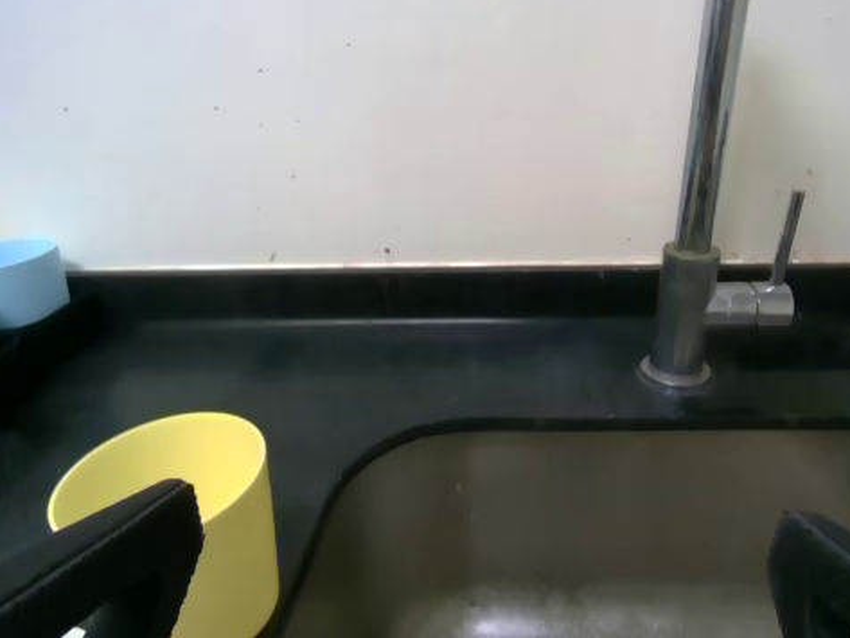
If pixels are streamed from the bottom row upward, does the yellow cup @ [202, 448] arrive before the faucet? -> Yes
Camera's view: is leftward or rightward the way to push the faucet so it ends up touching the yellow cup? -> Leftward
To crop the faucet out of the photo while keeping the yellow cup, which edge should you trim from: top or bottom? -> Top
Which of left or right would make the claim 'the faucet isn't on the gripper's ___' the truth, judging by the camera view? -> Left
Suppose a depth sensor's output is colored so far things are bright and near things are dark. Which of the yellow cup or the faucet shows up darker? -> The yellow cup
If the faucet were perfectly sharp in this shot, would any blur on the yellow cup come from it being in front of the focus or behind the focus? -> In front of the focus
